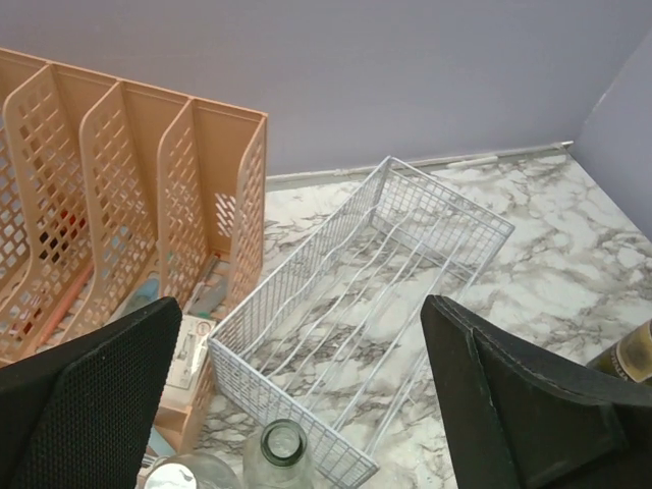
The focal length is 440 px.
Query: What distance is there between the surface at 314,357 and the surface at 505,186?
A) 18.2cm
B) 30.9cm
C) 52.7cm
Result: C)
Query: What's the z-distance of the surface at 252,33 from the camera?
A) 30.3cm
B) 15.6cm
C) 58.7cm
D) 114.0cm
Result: C)
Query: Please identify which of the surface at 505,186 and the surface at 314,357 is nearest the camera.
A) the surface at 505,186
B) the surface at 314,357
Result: B)
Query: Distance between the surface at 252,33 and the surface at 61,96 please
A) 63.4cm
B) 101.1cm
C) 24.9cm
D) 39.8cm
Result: C)
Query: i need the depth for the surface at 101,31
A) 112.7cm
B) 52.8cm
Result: B)
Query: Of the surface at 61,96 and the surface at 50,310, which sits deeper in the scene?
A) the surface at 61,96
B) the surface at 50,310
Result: B)
